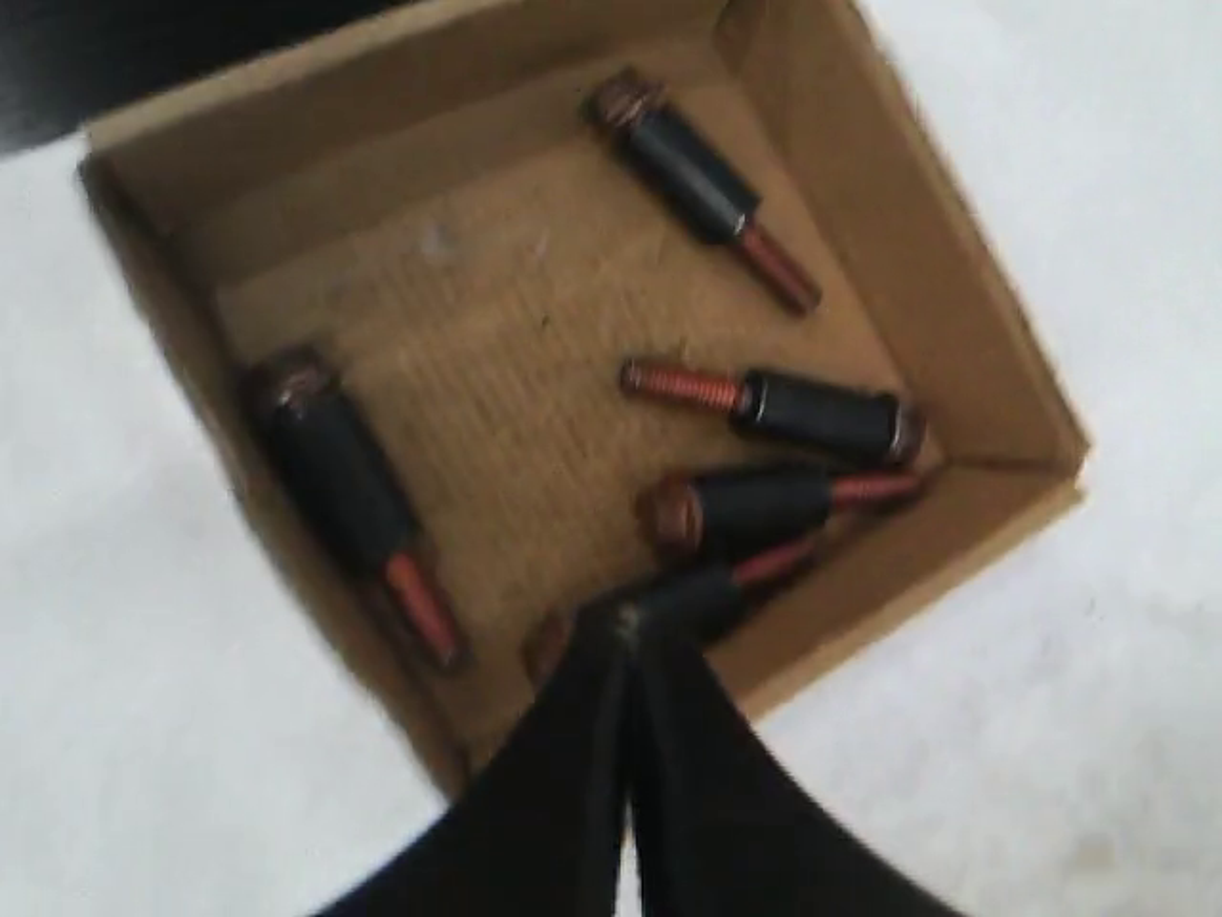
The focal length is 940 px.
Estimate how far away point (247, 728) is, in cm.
20.0
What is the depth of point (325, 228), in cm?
20.6
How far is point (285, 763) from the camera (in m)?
0.20
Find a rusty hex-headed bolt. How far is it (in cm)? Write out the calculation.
Pixel: (659, 142)
Edges: (607, 81), (809, 310)
Size in pixels = √((809 − 607)² + (310 − 81)²) = 305 px
True size ≈ 7.3 cm
Depth = focal length × true size / size in pixels = 940 × 7.3 / 305 = 22.5 cm
